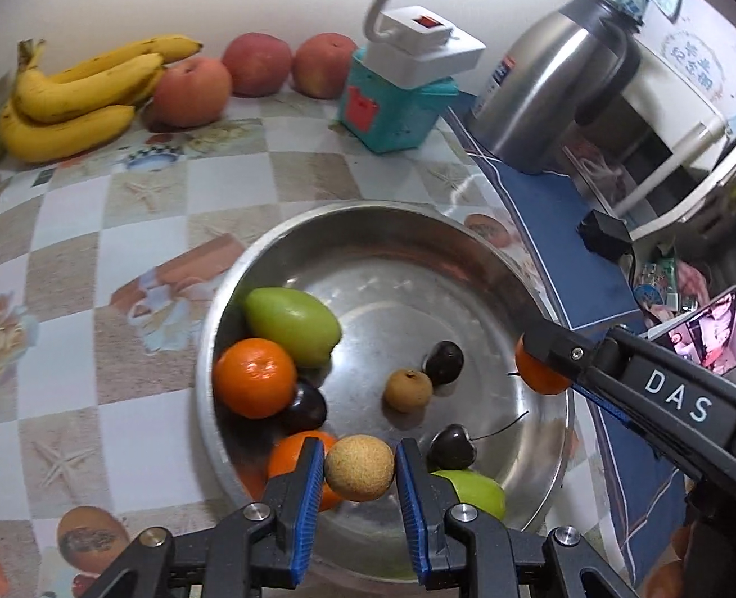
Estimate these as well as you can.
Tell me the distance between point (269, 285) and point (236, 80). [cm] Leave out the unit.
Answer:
24.7
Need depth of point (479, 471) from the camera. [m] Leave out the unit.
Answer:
0.196
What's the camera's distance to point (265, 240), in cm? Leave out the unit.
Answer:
18.9
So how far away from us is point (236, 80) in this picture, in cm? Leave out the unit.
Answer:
28.2
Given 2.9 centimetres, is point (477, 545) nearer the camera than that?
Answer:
no
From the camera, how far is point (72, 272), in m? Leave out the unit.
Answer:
0.172
